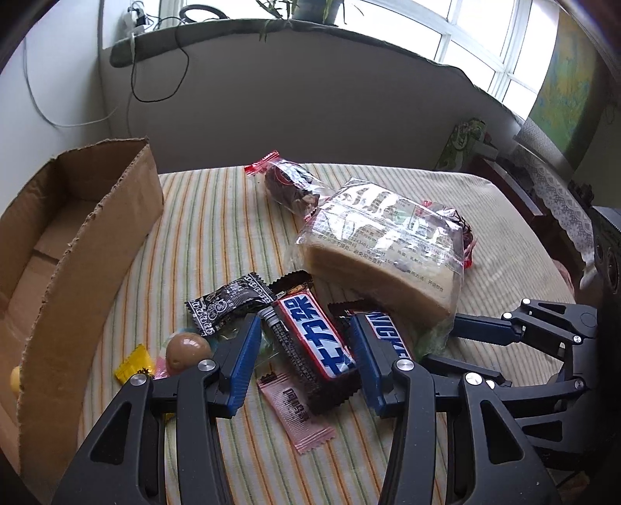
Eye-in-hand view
When the spot at (x=404, y=148) and the pink candy seen at (x=295, y=408) are compared by camera distance, the farther is the spot at (x=404, y=148).
The image puts the striped tablecloth seen at (x=194, y=233) at a depth of 17.2 cm.
Between the spot at (x=396, y=260) and the spot at (x=247, y=413), the one closer to the camera is the spot at (x=247, y=413).
The distance from the camera to the spot at (x=483, y=262) is 20.5 cm.
In the depth comparison of the spot at (x=483, y=110) and the spot at (x=403, y=75), the closer one is the spot at (x=403, y=75).
distance from the spot at (x=404, y=148) to the pink candy seen at (x=295, y=408) is roughly 82.1 cm
